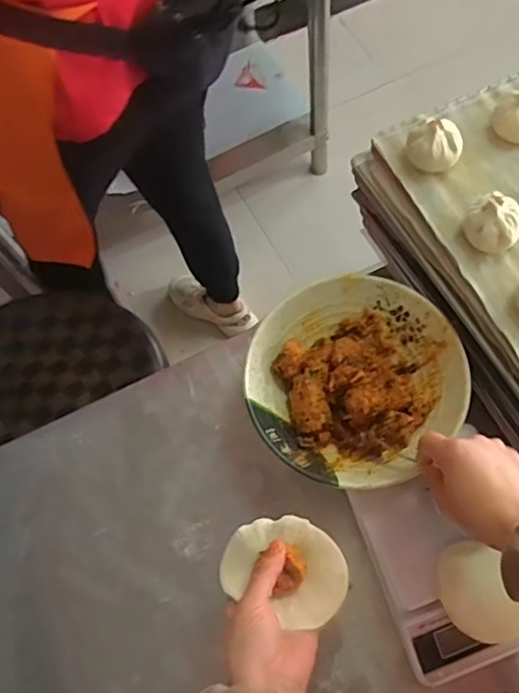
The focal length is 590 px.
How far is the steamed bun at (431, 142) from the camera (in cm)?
59.7
